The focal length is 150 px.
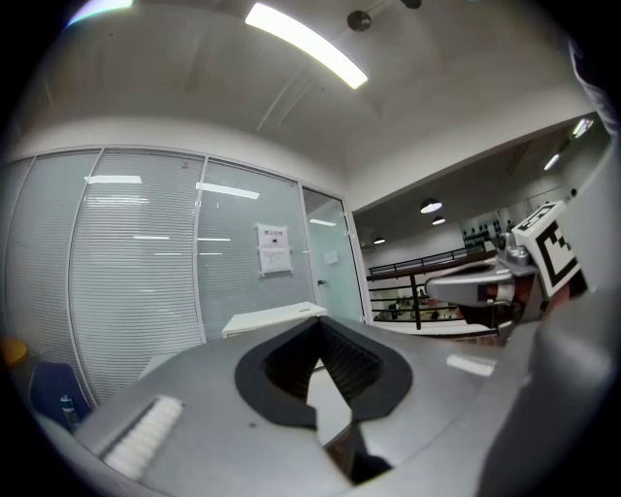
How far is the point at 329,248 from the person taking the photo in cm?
192.3

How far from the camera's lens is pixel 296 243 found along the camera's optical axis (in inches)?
59.89

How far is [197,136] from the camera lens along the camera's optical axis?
101.2cm

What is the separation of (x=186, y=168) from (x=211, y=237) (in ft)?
2.250

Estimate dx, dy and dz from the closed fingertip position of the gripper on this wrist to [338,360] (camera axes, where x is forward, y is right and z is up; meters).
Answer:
(-0.031, 0.009, -0.020)

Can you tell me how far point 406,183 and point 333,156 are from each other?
1471 millimetres

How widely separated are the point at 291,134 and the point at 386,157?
1.510 meters

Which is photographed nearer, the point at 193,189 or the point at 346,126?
the point at 193,189

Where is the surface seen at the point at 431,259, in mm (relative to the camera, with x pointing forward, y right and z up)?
(4932, 4891, -528)

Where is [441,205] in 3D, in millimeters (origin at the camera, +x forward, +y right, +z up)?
(2470, 2811, 901)

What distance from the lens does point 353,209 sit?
2.369 meters

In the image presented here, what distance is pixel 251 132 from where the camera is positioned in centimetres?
144.4

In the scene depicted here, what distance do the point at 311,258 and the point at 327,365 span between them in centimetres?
148.9

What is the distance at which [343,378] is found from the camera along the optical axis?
71 millimetres

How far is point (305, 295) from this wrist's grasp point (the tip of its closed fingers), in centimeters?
139.8

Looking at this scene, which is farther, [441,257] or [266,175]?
[441,257]

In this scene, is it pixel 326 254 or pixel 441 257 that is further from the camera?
pixel 441 257

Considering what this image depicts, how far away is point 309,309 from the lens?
619mm

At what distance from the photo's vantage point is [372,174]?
2.108 meters

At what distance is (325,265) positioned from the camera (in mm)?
1814

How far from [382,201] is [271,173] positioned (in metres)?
1.685

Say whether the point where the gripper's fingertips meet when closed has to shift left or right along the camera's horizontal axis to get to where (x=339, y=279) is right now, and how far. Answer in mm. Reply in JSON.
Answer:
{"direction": "right", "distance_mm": 370}

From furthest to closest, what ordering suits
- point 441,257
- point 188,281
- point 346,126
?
point 441,257, point 346,126, point 188,281

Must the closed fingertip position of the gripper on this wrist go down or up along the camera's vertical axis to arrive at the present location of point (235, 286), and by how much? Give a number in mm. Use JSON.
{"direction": "down", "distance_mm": 262}

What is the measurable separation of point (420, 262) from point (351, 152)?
5307 mm

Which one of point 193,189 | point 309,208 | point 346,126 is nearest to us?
point 193,189

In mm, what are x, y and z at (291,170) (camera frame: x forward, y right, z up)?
(1728, -253, 982)
